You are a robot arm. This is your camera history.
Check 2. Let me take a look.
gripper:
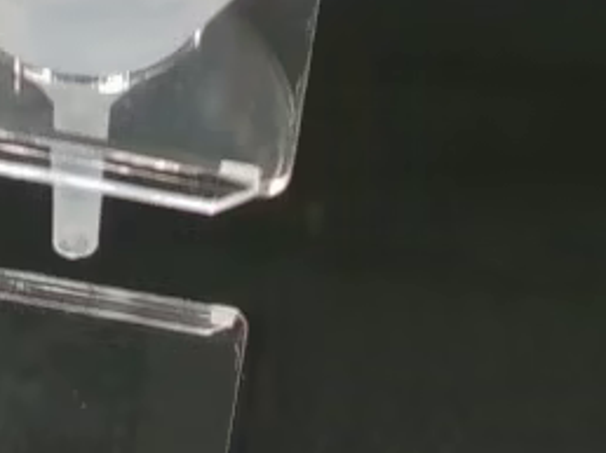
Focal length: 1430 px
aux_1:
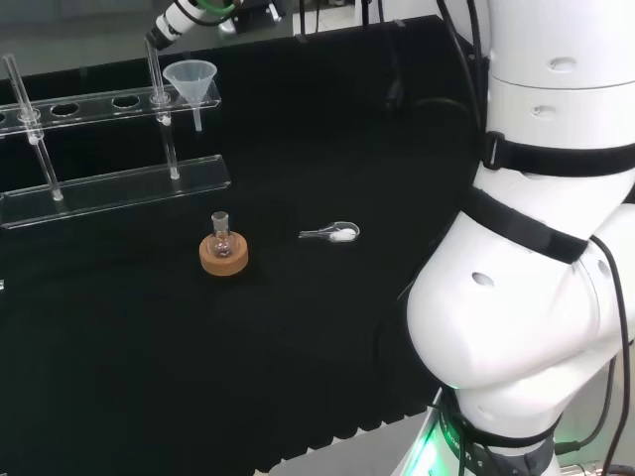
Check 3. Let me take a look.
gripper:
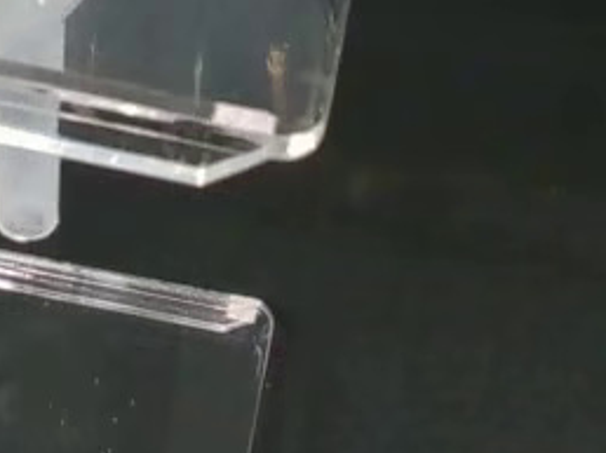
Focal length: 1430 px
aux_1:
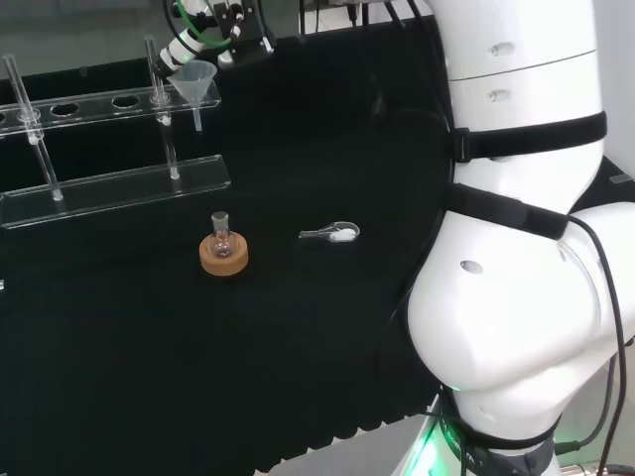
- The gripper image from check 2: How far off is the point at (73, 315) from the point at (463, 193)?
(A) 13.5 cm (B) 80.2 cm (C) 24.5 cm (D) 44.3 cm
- A
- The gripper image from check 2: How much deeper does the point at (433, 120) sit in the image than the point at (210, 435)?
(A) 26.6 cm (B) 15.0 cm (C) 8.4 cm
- C
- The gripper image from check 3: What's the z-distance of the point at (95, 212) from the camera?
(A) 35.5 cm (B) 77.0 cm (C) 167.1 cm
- A
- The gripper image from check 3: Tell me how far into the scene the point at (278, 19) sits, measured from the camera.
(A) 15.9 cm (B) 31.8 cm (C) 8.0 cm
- A
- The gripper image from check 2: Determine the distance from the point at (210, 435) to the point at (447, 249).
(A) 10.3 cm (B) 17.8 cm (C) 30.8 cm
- A
